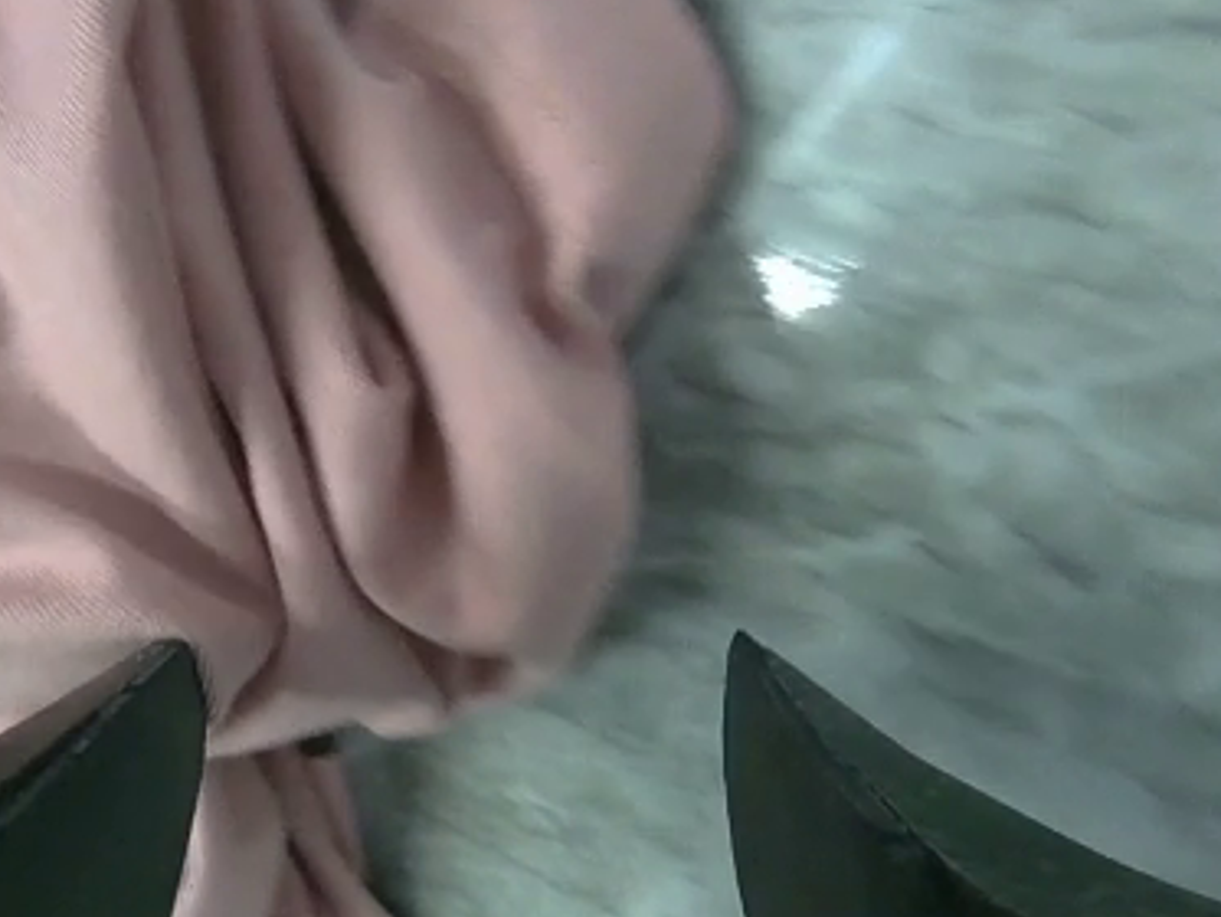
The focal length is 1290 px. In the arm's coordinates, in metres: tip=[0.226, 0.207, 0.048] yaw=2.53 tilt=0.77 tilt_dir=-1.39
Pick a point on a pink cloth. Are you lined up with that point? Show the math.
Pink cloth: at (132, 165)
Where the gripper would land, going straight down: (489, 651)
Gap right in the image ~ -0.028 m
Gap up in the image ~ 0.057 m
Image right, in the arm's axes = (cos(yaw), sin(yaw)) = (cos(2.53), sin(2.53)) = (-0.819, 0.574)
Image up, in the arm's axes = (-sin(yaw), cos(yaw)) = (-0.574, -0.819)
Move = gap right * image right + gap up * image up = -0.028 * (-0.819, 0.574) + 0.057 * (-0.574, -0.819) = (-0.010, -0.063) m
New position = tip + move = (0.226, 0.207) + (-0.010, -0.063) = (0.216, 0.144) m
Distance to move = sqrt((-0.010)**2 + (-0.063)**2) = 0.064 m
Lined up (within 0.02 m)? 0.064 >= 0.02, so no
